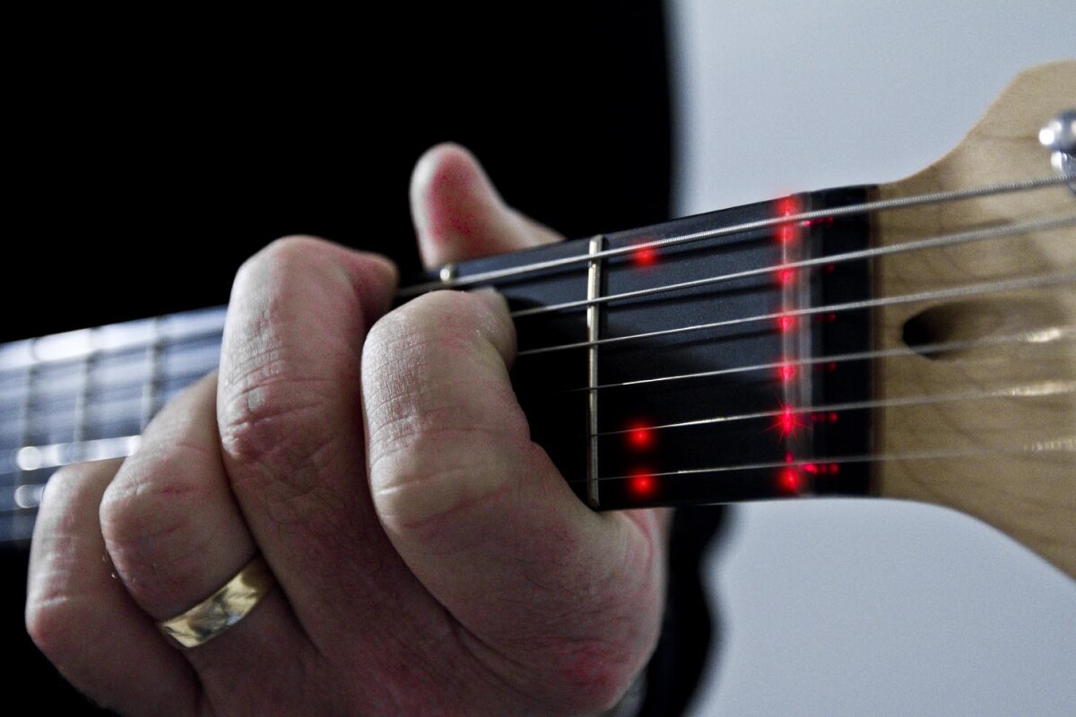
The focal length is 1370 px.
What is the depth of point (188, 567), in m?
0.222
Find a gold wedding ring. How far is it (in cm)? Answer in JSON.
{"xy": [221, 607], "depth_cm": 22.5}
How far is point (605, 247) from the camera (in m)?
0.223
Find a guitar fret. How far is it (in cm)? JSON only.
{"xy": [593, 370], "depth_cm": 21.6}
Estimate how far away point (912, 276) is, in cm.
19.3
